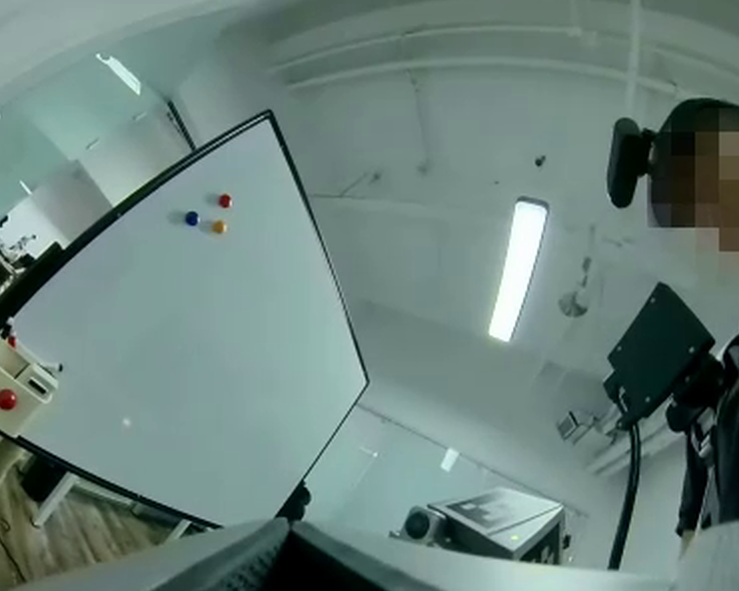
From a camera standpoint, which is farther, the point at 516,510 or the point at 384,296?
the point at 384,296

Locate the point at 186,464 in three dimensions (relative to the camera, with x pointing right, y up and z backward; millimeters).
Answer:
(-454, -421, -586)

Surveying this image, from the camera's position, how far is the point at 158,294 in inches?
20.01

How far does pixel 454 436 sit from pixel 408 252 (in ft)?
6.905

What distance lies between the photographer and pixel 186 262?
0.557 meters

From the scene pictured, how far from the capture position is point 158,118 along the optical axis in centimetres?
289.0

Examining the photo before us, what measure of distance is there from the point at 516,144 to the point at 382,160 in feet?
3.602

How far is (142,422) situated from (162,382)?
103 millimetres

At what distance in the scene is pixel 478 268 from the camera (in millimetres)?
3044

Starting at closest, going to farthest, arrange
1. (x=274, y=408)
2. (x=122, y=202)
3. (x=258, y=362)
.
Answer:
(x=122, y=202), (x=258, y=362), (x=274, y=408)

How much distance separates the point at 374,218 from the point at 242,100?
5.453 feet

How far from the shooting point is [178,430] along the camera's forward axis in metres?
0.564

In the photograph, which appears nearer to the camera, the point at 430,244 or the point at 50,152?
the point at 50,152

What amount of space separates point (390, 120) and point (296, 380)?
2.312 metres

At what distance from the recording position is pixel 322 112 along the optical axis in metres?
2.616

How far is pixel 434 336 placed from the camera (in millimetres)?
3874

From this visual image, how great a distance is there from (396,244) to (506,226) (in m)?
1.120

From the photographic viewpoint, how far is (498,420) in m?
3.258

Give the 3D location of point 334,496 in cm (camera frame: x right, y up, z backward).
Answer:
(-30.5, -229.1, -296.8)

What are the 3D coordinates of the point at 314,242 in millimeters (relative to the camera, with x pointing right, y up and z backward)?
(-159, 161, -909)

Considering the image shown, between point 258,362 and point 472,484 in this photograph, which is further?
point 472,484

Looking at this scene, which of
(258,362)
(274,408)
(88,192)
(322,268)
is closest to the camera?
(258,362)

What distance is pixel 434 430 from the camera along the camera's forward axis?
3335 mm
